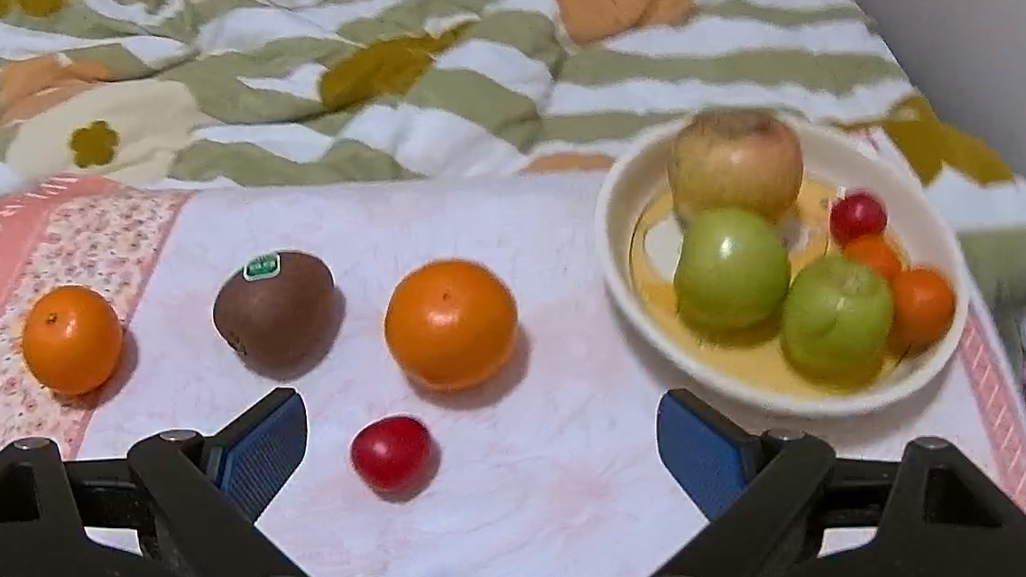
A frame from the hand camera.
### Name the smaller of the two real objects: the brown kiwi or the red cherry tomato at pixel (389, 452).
The red cherry tomato

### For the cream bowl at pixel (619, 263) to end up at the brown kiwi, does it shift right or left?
Left

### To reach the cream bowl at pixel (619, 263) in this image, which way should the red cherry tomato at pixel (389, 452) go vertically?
Up

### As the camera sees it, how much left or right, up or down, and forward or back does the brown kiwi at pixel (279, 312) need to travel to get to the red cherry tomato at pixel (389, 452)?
5.6 cm right, 5.2 cm down, 4.1 cm back

